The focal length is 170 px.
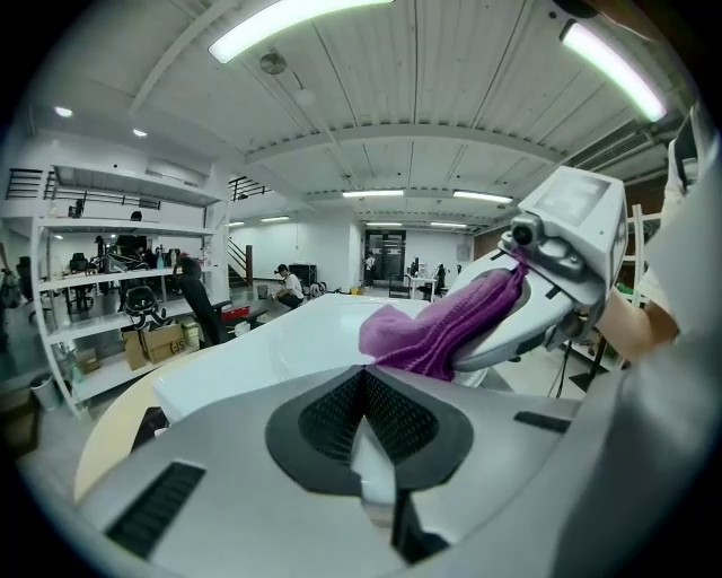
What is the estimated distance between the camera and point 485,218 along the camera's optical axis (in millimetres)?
4722

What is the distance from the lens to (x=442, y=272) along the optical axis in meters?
4.439

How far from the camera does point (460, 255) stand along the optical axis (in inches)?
201.96

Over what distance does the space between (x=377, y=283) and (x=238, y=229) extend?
16.763 ft

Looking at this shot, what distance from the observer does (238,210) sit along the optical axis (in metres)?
4.600

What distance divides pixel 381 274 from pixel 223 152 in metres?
4.831

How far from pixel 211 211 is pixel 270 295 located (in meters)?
2.023

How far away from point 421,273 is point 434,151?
324.9cm

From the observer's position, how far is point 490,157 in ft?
6.455

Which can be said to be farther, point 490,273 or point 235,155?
point 235,155

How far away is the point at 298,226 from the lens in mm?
4834

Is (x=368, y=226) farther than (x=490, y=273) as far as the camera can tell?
Yes

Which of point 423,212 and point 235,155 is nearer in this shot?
point 235,155

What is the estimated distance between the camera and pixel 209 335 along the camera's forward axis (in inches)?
40.60

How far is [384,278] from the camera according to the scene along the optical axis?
212.04 inches

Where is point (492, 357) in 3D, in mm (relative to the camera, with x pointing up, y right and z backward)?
(-49, 87, -92)

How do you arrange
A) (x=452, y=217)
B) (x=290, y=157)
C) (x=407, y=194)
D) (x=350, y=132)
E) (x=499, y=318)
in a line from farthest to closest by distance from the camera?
(x=452, y=217)
(x=407, y=194)
(x=290, y=157)
(x=350, y=132)
(x=499, y=318)

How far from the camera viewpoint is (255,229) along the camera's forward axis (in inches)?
193.97

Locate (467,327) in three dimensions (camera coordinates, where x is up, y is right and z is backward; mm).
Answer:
(-29, 68, -98)

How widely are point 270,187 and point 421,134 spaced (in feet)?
9.725

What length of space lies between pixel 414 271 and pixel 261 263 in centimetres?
489.0

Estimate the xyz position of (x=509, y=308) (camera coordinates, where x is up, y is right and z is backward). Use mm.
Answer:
(-18, 103, -96)

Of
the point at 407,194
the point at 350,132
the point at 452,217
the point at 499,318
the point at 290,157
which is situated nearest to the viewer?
the point at 499,318
